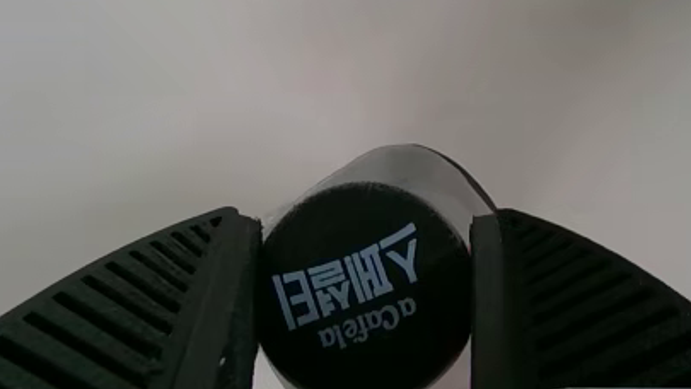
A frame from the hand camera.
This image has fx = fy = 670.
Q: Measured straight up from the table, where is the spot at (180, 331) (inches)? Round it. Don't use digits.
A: Nine inches.
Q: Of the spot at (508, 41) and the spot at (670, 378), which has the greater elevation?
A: The spot at (670, 378).
